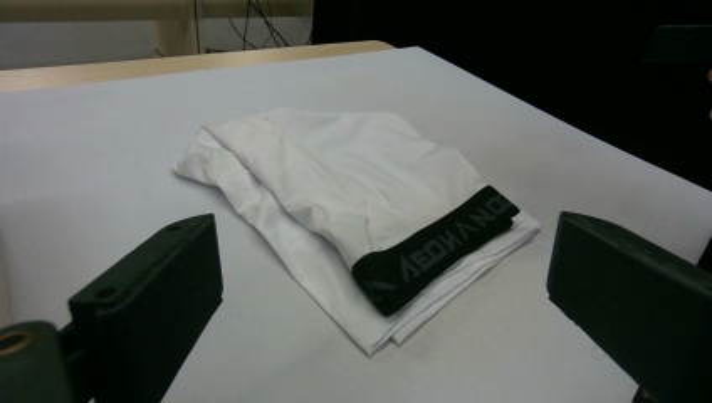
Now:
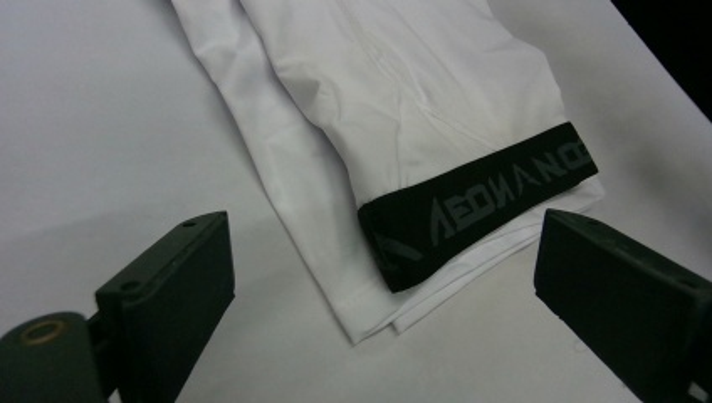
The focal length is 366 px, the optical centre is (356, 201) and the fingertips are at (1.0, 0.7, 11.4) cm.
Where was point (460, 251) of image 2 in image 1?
[428, 283]
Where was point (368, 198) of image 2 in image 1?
[354, 263]
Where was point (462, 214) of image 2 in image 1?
[424, 260]
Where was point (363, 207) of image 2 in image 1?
[353, 269]
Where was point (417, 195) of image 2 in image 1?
[388, 255]
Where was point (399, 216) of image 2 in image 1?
[376, 267]
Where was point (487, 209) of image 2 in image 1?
[442, 253]
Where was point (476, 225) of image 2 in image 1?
[435, 265]
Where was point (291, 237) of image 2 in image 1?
[314, 299]
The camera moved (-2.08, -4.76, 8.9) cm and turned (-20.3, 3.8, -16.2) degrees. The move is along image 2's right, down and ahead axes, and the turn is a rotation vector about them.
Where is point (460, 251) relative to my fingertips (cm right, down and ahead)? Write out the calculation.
Same point in image 1: (428, 283)
Lens distortion: small
With the camera's turn undone = (428, 283) rotated by (20.3, -3.8, 16.2) degrees = (395, 166)
Shift in y = 166 − 251 = -85 px
Pixels from centre = 166 − 201 = -35 px
Depth = (focal length × move down − pixels from centre × move ahead) / shift = (366 × (-4.76) − (-35) × 8.9) / (-85) = (-1742.16 − (-311.5)) / (-85) = -1430.66 / (-85) = 16.8 cm
Right of the camera = (x − centre x) × depth / focal length = (460 − 356) × 16.8 / 366 = 4.8 cm
Down from the camera = (y − centre y) × depth / focal length = (251 − 201) × 16.8 / 366 = 2.3 cm
Offset = (right, down, depth) − fingertips = (4.8, 2.3, 16.8) − (1.0, 0.7, 11.4) = (3.8, 1.6, 5.4) cm
Between the fingers? no
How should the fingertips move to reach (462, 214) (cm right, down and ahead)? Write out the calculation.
Same point in image 1: (424, 260)
Lens distortion: small
With the camera's turn undone = (424, 260) rotated by (20.3, -3.8, 16.2) degrees = (399, 144)
Shift in y = 144 − 214 = -70 px
Pixels from centre = 144 − 201 = -57 px
Depth = (focal length × move down − pixels from centre × move ahead) / shift = (366 × (-4.76) − (-57) × 8.9) / (-70) = (-1742.16 − (-507.3)) / (-70) = -1234.86 / (-70) = 17.6 cm
Right of the camera = (x − centre x) × depth / focal length = (462 − 356) × 17.6 / 366 = 5.1 cm
Down from the camera = (y − centre y) × depth / focal length = (214 − 201) × 17.6 / 366 = 0.6 cm
Offset = (right, down, depth) − fingertips = (5.1, 0.6, 17.6) − (1.0, 0.7, 11.4) = (4.1, -0.1, 6.2) cm
Between the fingers? no
